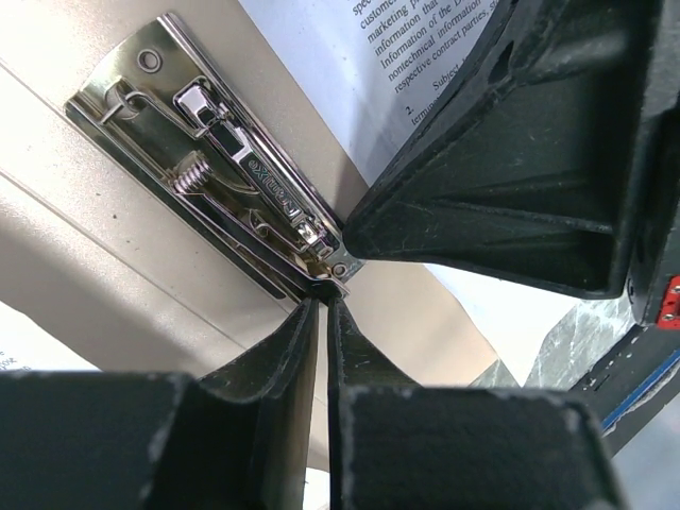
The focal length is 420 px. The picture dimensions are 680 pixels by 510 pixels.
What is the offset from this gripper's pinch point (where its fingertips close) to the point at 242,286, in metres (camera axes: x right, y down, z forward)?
(-0.026, -0.008, -0.011)

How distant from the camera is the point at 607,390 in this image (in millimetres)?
285

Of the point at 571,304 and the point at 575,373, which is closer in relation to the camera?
the point at 571,304

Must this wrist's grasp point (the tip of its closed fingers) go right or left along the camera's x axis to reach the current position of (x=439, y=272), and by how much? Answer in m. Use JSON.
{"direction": "right", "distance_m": 0.047}

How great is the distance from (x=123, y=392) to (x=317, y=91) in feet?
0.346

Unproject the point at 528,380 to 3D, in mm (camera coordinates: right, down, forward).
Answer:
(110, 72, 240)

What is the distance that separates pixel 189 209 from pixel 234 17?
0.171ft

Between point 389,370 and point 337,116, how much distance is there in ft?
0.257

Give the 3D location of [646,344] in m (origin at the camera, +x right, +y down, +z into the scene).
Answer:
(0.207, 0.059, 0.277)

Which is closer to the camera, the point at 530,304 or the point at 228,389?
the point at 228,389

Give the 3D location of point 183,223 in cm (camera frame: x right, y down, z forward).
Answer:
(-4.6, -1.0, 12.2)

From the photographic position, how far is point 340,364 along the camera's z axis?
3.38 inches

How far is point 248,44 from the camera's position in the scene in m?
0.108

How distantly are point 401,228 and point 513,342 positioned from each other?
12.6 centimetres

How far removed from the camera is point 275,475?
0.062 meters

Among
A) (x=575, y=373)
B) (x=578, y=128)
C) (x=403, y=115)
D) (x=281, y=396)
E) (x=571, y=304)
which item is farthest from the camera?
(x=575, y=373)

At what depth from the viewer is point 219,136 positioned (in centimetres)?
11.3

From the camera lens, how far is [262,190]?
0.409 feet

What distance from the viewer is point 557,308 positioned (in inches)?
8.38

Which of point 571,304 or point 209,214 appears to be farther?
point 571,304

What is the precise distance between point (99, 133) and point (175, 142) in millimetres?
18

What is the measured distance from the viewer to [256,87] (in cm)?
11.3

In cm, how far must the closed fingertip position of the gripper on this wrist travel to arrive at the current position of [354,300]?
1.6

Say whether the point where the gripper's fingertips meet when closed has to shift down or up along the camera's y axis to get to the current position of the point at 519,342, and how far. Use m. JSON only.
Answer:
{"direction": "down", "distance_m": 0.026}

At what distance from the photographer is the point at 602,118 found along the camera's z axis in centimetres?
8.1

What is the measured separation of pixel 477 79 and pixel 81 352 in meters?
0.134

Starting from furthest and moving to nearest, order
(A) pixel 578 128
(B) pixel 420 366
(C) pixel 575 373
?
(C) pixel 575 373, (B) pixel 420 366, (A) pixel 578 128
